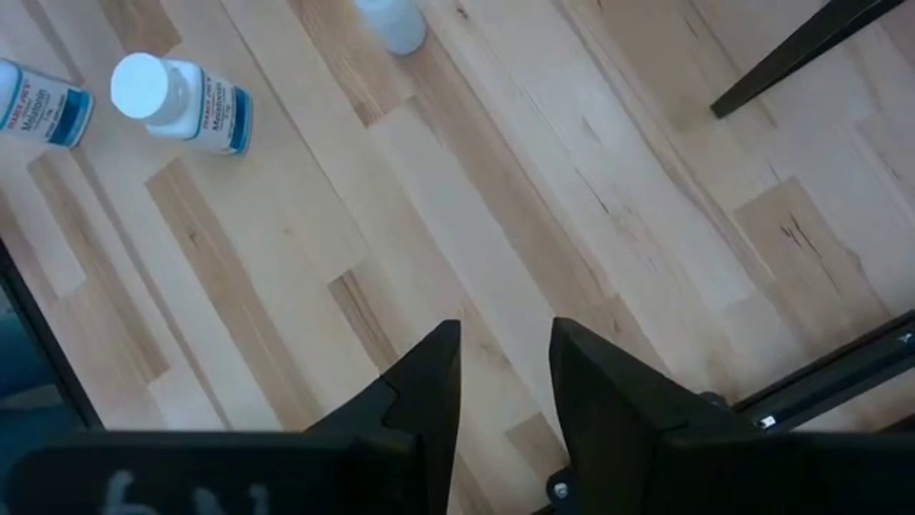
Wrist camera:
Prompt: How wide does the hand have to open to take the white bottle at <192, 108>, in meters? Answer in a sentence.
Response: The width of the white bottle at <192, 108> is 0.049 meters.

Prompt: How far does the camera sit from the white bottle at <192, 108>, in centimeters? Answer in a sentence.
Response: From the viewpoint of this photo, the white bottle at <192, 108> is 29.2 centimeters away.

